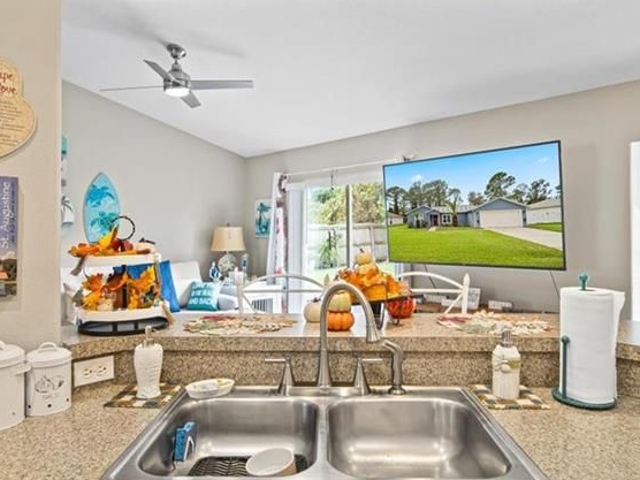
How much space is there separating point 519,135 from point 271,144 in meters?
2.89

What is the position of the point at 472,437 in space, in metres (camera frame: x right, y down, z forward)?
(0.41, 0.53, 1.29)

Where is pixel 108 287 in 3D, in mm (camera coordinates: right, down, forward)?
(-694, 152, 1529)

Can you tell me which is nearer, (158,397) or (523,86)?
(158,397)

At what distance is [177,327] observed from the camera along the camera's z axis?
5.43 feet

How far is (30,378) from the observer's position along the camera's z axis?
1.23m

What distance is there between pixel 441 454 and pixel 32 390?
111 cm

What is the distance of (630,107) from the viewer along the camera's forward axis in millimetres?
3027

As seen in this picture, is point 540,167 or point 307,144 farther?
point 307,144

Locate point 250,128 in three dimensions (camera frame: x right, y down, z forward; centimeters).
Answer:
(-76, -121, 502)

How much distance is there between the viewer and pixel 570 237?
10.8 ft

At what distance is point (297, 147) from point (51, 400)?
451 cm

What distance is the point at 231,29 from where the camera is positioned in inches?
115

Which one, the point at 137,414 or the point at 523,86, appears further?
the point at 523,86

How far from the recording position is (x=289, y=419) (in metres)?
1.38

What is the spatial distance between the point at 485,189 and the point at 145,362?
258cm

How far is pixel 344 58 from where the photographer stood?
3106 mm

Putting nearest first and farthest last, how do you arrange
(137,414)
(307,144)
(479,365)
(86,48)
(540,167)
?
(137,414), (479,365), (540,167), (86,48), (307,144)

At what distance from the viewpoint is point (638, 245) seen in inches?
119

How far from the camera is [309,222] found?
5.58 meters

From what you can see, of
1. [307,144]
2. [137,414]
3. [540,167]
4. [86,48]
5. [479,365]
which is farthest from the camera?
[307,144]

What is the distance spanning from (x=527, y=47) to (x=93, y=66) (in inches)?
139

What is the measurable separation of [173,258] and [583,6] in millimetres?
4662
